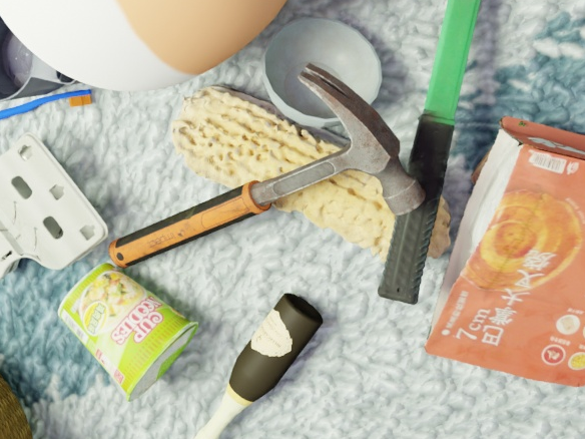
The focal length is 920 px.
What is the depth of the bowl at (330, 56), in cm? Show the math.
Edges: (264, 72), (382, 72)
Real span parallel to the image plane ≈ 10.5 cm
Span in pixels = 382 - 264 = 118 px
Depth = focal length · real span / span in pixels = 920 · 10.5 / 118 = 81.9 cm
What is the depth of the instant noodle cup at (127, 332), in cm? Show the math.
Edges: (80, 279), (169, 368)
Real span parallel to the image plane ≈ 11.9 cm
Span in pixels = √((169 - 80)² + (368 - 279)²) = 126 px
Depth = focal length · real span / span in pixels = 920 · 11.9 / 126 = 86.9 cm
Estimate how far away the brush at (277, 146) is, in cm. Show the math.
Edges: (177, 115), (450, 241)
Real span parallel to the image plane ≈ 27.3 cm
Span in pixels = √((450 - 177)² + (241 - 115)²) = 301 px
Depth = focal length · real span / span in pixels = 920 · 27.3 / 301 = 83.4 cm
